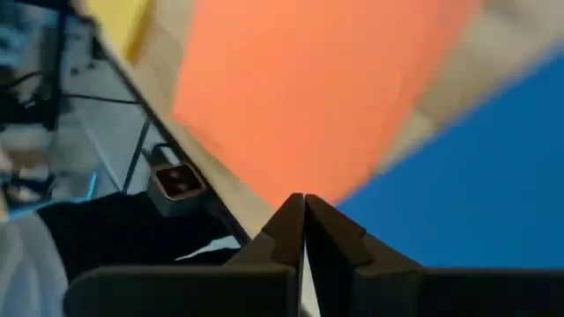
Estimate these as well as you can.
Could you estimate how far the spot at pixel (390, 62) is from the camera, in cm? 17.9 cm
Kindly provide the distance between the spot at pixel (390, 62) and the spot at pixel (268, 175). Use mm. 134 mm
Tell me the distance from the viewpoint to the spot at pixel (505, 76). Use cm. 14.6 cm
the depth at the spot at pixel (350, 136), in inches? 8.0 in
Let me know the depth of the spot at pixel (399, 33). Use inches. 6.8 in
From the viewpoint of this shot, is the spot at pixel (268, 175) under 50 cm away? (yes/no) Yes
